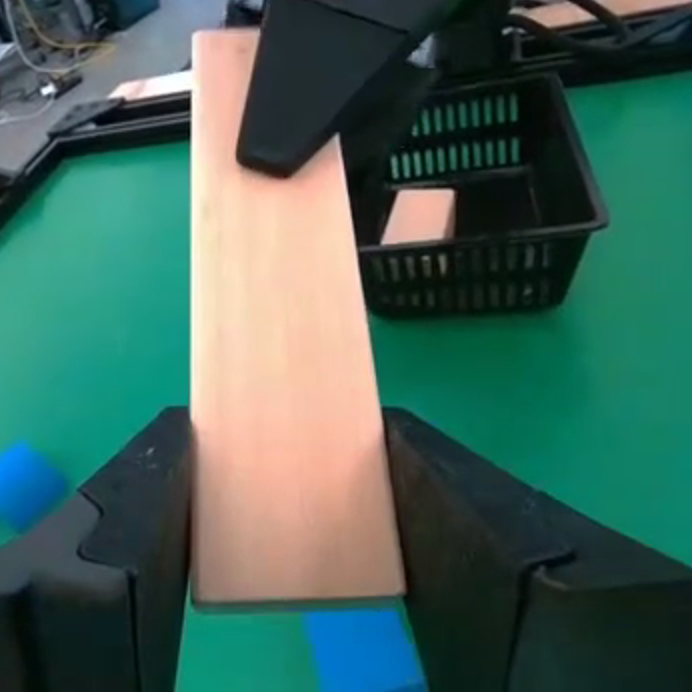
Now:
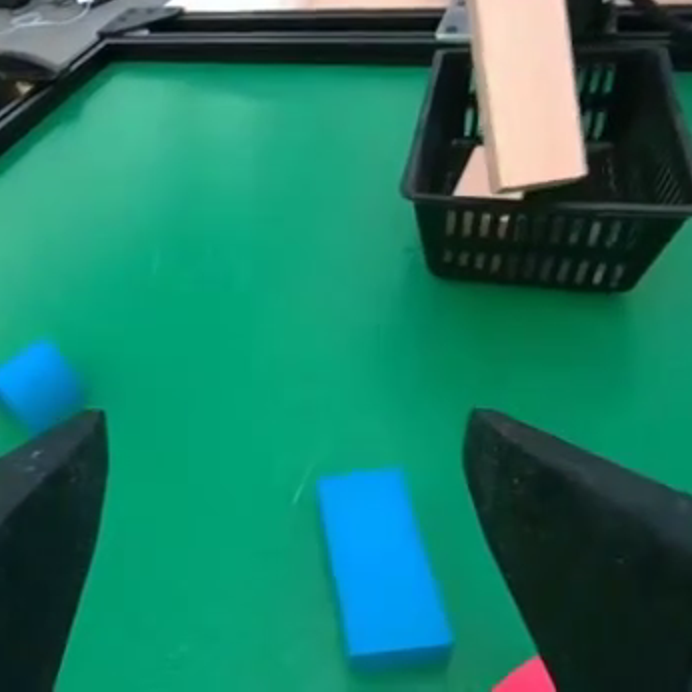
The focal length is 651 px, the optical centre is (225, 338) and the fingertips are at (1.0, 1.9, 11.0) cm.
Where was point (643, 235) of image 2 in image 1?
[555, 253]
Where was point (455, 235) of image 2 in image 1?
[387, 280]
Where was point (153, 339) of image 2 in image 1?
[124, 421]
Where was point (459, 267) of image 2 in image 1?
[398, 307]
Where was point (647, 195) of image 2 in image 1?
[555, 214]
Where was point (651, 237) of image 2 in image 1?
[562, 254]
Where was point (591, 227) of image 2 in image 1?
[506, 253]
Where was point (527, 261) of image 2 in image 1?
[458, 292]
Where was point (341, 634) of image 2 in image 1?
[322, 688]
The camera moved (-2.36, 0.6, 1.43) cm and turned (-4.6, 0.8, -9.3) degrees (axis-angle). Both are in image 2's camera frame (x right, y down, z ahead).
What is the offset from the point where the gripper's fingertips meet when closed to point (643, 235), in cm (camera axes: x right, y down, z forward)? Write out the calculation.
Match in image 1: (555, 253)
Lens distortion: small
With the camera's turn undone = (555, 253) rotated by (4.6, -0.8, 9.3) degrees = (561, 254)
Shift in x = 561 - 643 = -82 px
Pixels from centre = 561 - 225 = 336 px
Depth = (focal length * move right - pixels from centre * move ahead) / shift = (651 * (-2.36) - 336 * 1.43) / (-82) = (-1536.36 - 480.48) / (-82) = -2016.84 / (-82) = 24.6 cm
Right of the camera ≈ 16.0 cm
Down from the camera ≈ -4.0 cm
Offset = (right, down, depth) - fingertips = (16.0, -4.0, 24.6) - (1.0, 1.9, 11.0) = (15.0, -5.9, 13.6) cm
Between the fingers? no
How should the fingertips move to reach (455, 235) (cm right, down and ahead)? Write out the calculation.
Match in image 1: (387, 280)
Lens distortion: small
With the camera's turn undone = (387, 280) rotated by (4.6, -0.8, 9.3) degrees = (390, 254)
Shift in x = 390 - 455 = -65 px
Pixels from centre = 390 - 225 = 165 px
Depth = (focal length * move right - pixels from centre * move ahead) / shift = (651 * (-2.36) - 165 * 1.43) / (-65) = (-1536.36 - 235.95) / (-65) = -1772.31 / (-65) = 27.3 cm
Right of the camera = (x - centre x) * depth / focal length = (455 - 225) * 27.3 / 651 = 9.6 cm
Down from the camera = (y - centre y) * depth / focal length = (235 - 338) * 27.3 / 651 = -4.3 cm
Offset = (right, down, depth) - fingertips = (9.6, -4.3, 27.3) - (1.0, 1.9, 11.0) = (8.6, -6.2, 16.3) cm
Between the fingers? no
